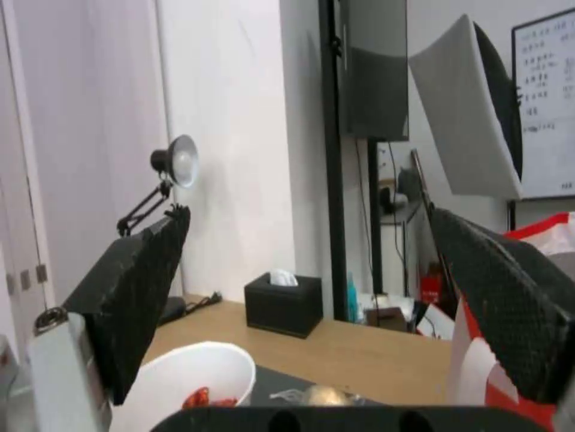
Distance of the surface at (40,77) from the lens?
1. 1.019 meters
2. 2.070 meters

1. 1.019 meters

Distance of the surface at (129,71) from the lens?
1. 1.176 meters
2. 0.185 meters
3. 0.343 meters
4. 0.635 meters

1. 1.176 meters

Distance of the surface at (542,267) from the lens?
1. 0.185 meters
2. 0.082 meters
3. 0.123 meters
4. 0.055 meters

2. 0.082 meters

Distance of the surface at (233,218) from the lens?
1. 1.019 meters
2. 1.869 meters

1. 1.019 meters

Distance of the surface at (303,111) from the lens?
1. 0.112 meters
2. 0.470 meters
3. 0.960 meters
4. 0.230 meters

3. 0.960 meters

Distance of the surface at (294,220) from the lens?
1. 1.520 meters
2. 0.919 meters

2. 0.919 meters

